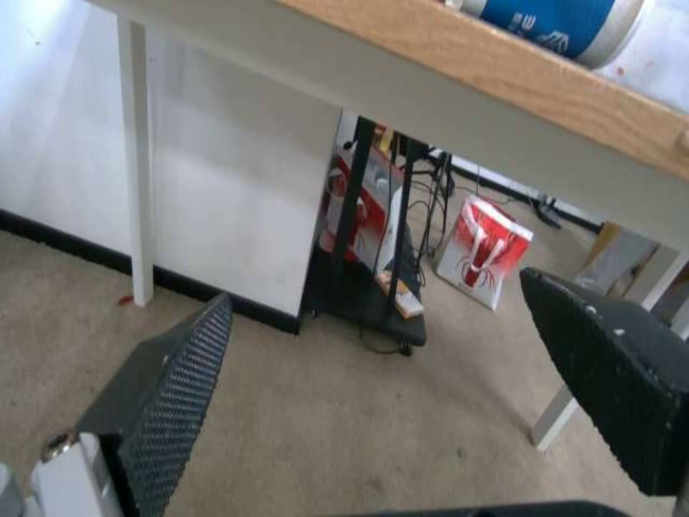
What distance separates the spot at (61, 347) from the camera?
817mm
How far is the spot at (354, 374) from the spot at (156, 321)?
569mm
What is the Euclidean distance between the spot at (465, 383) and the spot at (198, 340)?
1196mm
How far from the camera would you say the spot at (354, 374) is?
1045mm
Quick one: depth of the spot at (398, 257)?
1100mm
